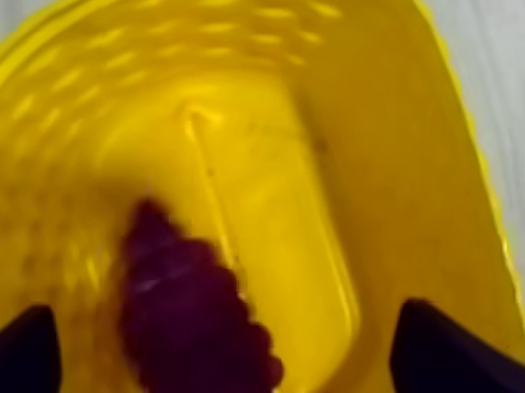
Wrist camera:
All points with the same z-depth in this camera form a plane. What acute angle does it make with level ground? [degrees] around 6 deg
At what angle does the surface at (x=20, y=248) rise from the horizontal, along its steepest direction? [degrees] around 86 deg
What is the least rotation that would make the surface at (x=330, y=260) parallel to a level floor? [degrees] around 2 deg
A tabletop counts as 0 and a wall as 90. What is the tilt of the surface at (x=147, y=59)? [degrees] around 82 deg
